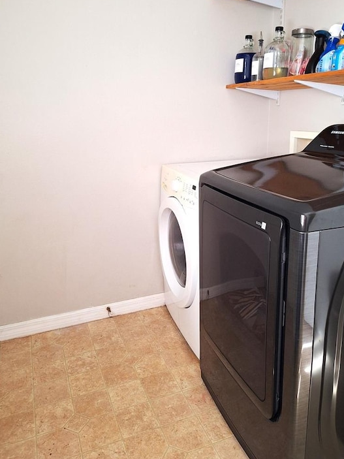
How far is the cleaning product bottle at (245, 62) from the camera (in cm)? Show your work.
Edges: (248, 34), (241, 83)
Physical size: about 28.0 cm
Size in pixels = sqrt((248 - 241)^2 + (83 - 34)^2) = 49 px
Focal length: about 390 px
Depth = focal length * physical size / size in pixels = 390 * 28.0 / 49 = 222.9 cm
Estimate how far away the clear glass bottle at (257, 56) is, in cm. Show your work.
Edges: (260, 32), (256, 81)
Physical size: about 27.1 cm
Size in pixels = sqrt((260 - 256)^2 + (81 - 32)^2) = 49 px
Depth = focal length * physical size / size in pixels = 390 * 27.1 / 49 = 215.7 cm
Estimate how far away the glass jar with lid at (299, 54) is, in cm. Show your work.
Edges: (303, 28), (300, 74)
Physical size: about 23.0 cm
Size in pixels = sqrt((303 - 300)^2 + (74 - 28)^2) = 46 px
Depth = focal length * physical size / size in pixels = 390 * 23.0 / 46 = 195.0 cm
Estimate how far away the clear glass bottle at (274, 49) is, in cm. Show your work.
Edges: (278, 26), (274, 78)
Physical size: about 26.9 cm
Size in pixels = sqrt((278 - 274)^2 + (78 - 26)^2) = 52 px
Depth = focal length * physical size / size in pixels = 390 * 26.9 / 52 = 201.8 cm
